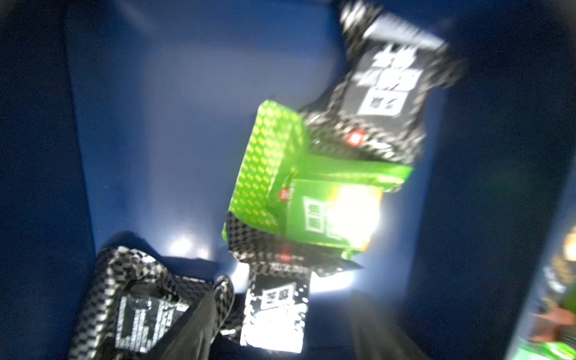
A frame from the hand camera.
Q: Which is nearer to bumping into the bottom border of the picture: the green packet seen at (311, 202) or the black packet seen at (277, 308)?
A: the black packet
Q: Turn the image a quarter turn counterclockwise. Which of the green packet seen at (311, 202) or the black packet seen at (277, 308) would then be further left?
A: the green packet
